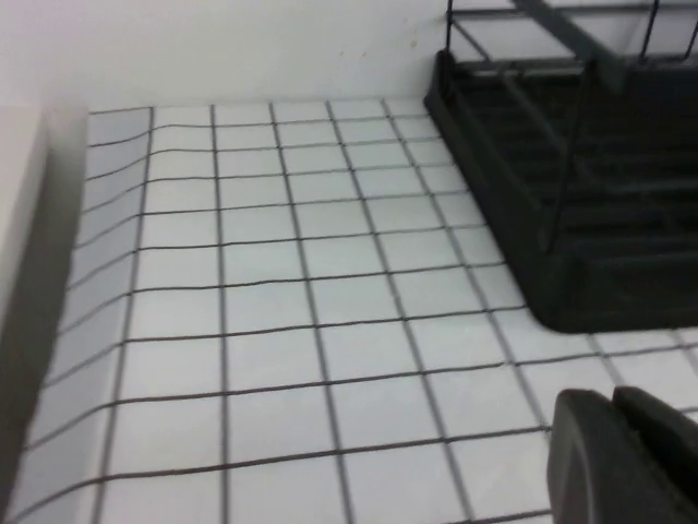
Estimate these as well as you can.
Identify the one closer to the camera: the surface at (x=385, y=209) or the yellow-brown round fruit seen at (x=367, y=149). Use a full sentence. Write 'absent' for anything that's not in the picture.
absent
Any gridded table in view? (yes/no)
Yes
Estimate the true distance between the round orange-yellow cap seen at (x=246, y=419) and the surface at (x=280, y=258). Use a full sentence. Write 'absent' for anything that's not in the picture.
absent
